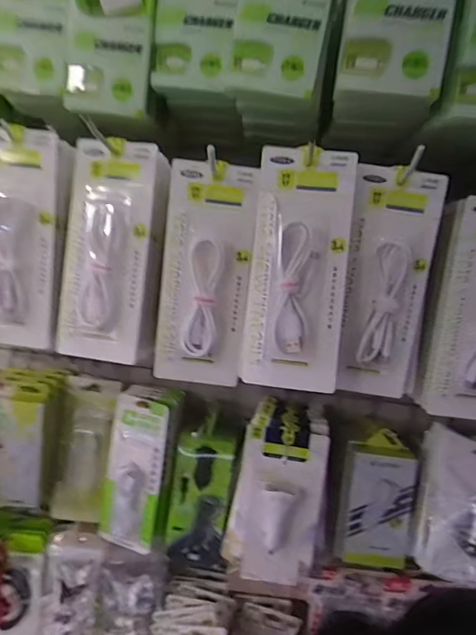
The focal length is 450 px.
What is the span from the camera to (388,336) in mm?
416

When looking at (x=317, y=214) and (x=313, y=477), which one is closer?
(x=317, y=214)

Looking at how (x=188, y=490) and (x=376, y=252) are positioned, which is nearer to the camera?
(x=376, y=252)

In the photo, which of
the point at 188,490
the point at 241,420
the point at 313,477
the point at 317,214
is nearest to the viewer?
the point at 317,214

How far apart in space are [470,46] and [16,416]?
642 millimetres

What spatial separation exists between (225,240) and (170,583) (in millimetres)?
507

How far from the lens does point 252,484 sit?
0.513 m

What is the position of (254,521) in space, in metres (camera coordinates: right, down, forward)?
(0.019, 0.231, 0.508)

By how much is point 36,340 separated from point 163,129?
29.9 cm

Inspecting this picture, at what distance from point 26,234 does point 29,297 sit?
6.2 centimetres

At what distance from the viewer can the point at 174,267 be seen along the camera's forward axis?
426 millimetres

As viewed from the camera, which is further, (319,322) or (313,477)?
(313,477)

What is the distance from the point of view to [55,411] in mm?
631

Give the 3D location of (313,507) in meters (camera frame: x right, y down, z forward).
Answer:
(0.087, 0.220, 0.519)

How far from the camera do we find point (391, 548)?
1.718 feet

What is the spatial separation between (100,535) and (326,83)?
1.984ft

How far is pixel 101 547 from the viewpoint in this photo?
1.934 feet

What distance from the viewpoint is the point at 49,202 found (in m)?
0.426

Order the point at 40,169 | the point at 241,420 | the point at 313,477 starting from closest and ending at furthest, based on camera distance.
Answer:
the point at 40,169 < the point at 313,477 < the point at 241,420

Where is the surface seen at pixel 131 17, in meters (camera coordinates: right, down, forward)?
(-0.105, -0.297, 0.443)

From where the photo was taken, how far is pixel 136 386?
25.23 inches

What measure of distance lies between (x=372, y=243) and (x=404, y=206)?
4.6 centimetres

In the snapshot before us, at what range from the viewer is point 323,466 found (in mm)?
515
